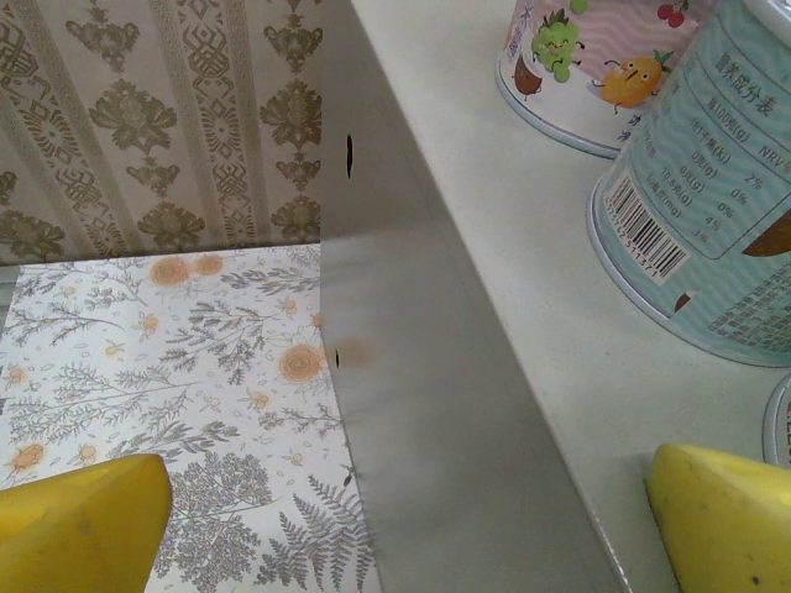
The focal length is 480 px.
lateral and vertical fingertip move to the teal can (cm; use signs: + is left and down) = [-6.0, -4.4]
approach-axis distance from the fingertips to the teal can (cm) = 3.1
the pineapple label at x=586, y=64 up/down offset (gripper frame) (cm; use signs: + is down) = -7.2
jaw tips to the pineapple label at x=586, y=64 forward along the gripper's pointing direction (cm) = 8.4
hand lateral shift for the pineapple label at x=586, y=64 (cm; use signs: + is left) = -5.2
